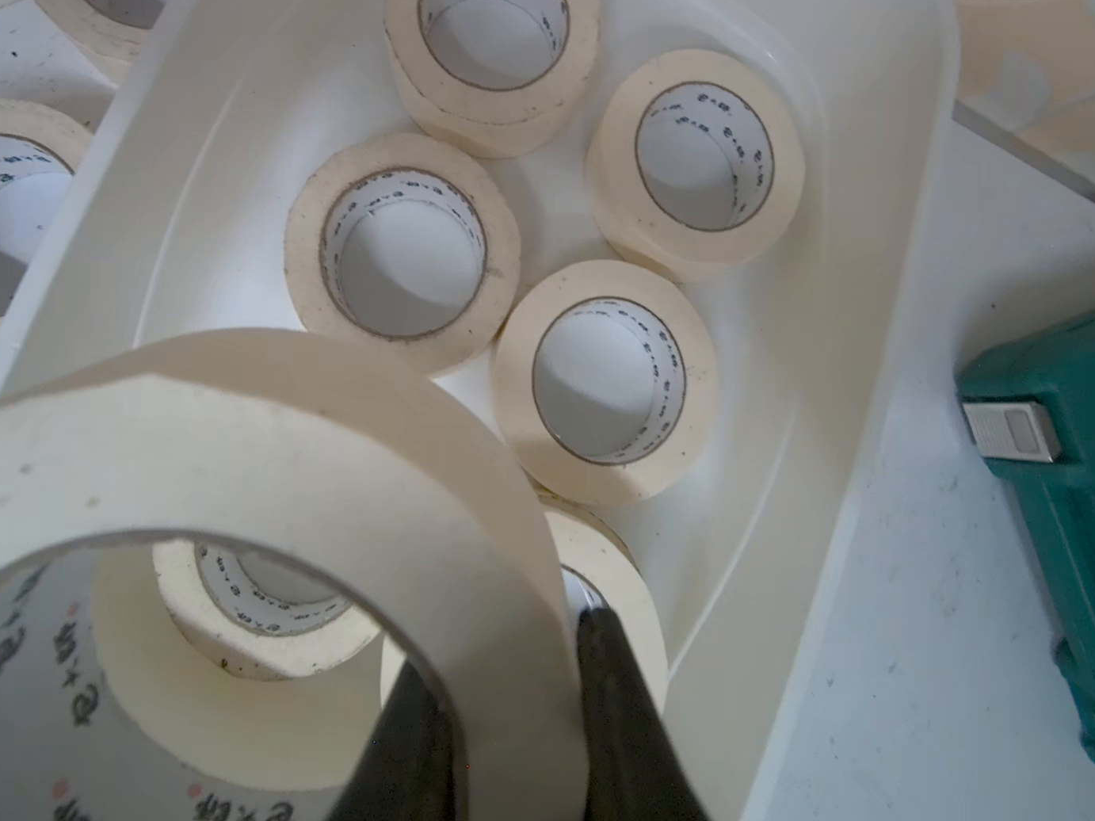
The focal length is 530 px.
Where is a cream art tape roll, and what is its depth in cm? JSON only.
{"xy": [493, 9], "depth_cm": 32.1}
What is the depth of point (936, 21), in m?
0.27
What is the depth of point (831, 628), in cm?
31.4
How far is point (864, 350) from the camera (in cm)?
24.9
